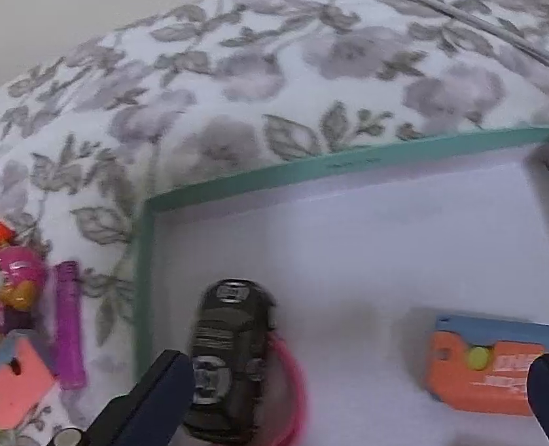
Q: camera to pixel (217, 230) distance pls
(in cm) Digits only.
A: 22.3
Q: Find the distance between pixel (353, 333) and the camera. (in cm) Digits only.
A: 18.0
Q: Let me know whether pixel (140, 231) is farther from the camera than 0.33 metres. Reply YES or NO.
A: NO.
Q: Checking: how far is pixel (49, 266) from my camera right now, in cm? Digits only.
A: 25.1
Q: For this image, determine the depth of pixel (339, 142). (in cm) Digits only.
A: 23.3
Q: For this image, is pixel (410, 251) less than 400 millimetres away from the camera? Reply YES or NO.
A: YES.
